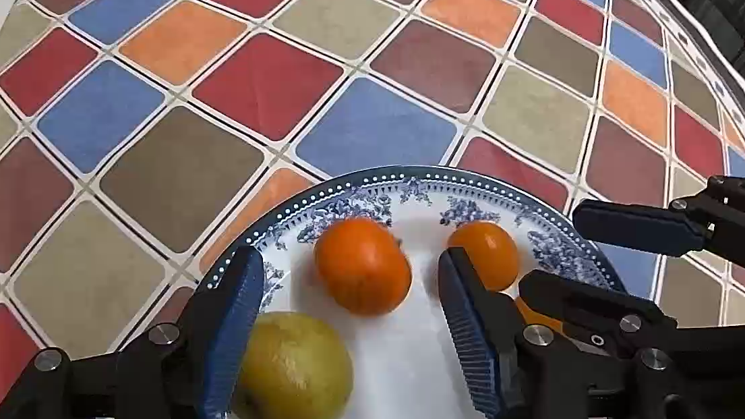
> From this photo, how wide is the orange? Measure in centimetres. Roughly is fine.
~3 cm.
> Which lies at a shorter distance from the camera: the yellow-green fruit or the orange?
The yellow-green fruit.
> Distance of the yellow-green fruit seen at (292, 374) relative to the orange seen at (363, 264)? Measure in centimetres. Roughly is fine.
~5 cm.
